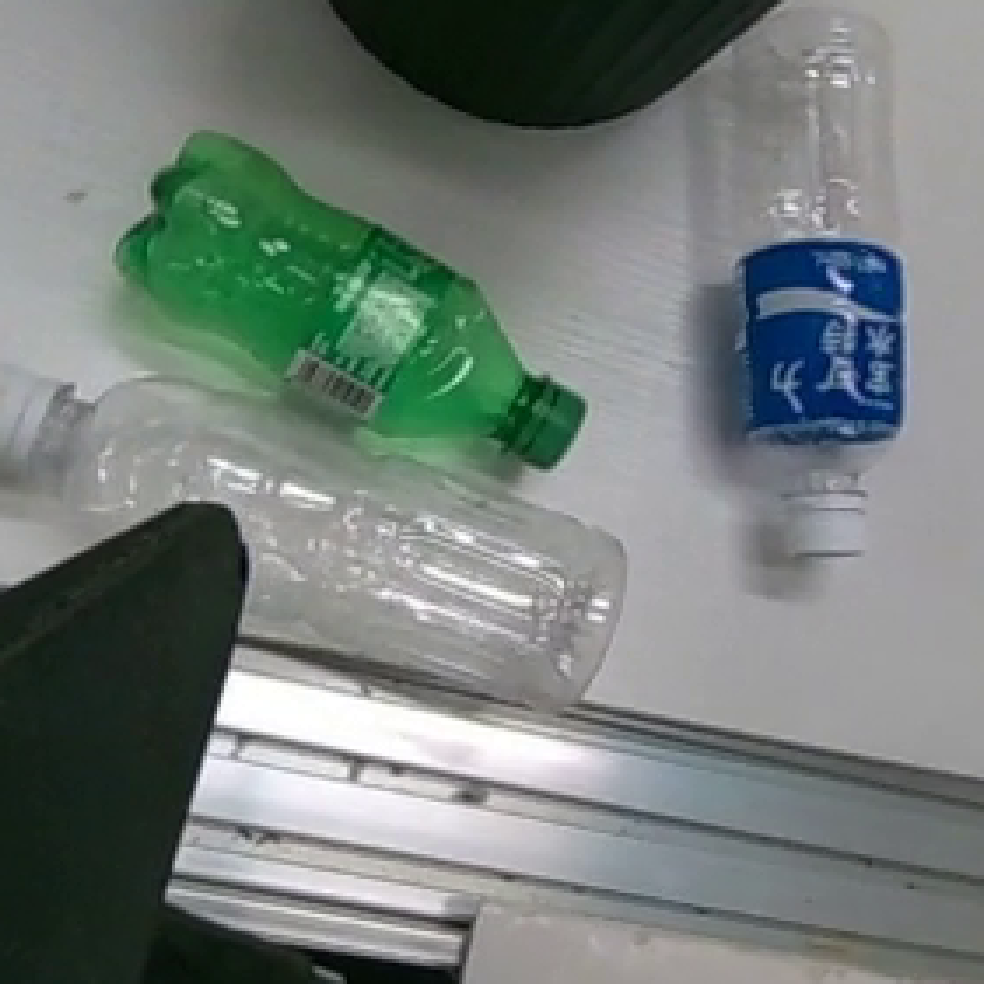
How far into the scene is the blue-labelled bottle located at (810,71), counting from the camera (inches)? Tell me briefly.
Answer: The camera sees the blue-labelled bottle located at (810,71) at a depth of 22.6in.
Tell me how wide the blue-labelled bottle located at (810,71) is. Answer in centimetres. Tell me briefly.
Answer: Width-wise, the blue-labelled bottle located at (810,71) comes in at 6.1cm.
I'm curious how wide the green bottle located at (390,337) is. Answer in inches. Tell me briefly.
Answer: The real-world width of the green bottle located at (390,337) is close to 2.3in.
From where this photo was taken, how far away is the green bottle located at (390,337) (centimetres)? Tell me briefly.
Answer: The camera sees the green bottle located at (390,337) at a depth of 44.1cm.
